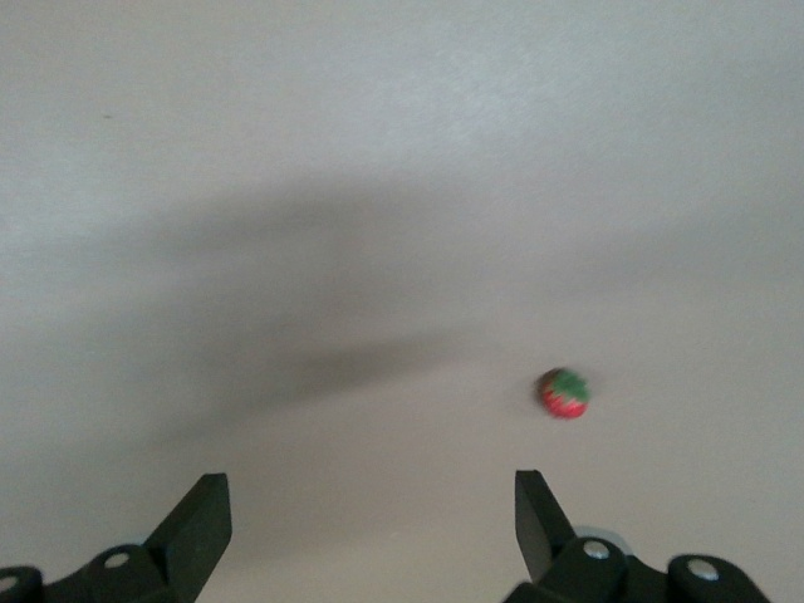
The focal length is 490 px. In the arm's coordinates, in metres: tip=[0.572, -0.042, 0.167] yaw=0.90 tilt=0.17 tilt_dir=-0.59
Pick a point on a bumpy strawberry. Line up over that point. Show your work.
Bumpy strawberry: at (562, 392)
Spot straight below the gripper: (382, 320)
Error right in the image ≈ 0.123 m
Error up in the image ≈ -0.052 m
Image right, in the arm's axes = (cos(yaw), sin(yaw)) = (cos(0.90), sin(0.90)) = (0.622, 0.783)
Image up, in the arm's axes = (-sin(yaw), cos(yaw)) = (-0.783, 0.622)
Move = error right × image right + error up × image up = 0.123 × (0.622, 0.783) + (-0.052) × (-0.783, 0.622) = (0.117, 0.064) m
Target = tip + move = (0.572, -0.042) + (0.117, 0.064) = (0.689, 0.022) m
Length of the move = √(0.117² + 0.064²) = 0.133 m
Lined up before moving (within 0.02 m)? 0.133 ≥ 0.02, so no
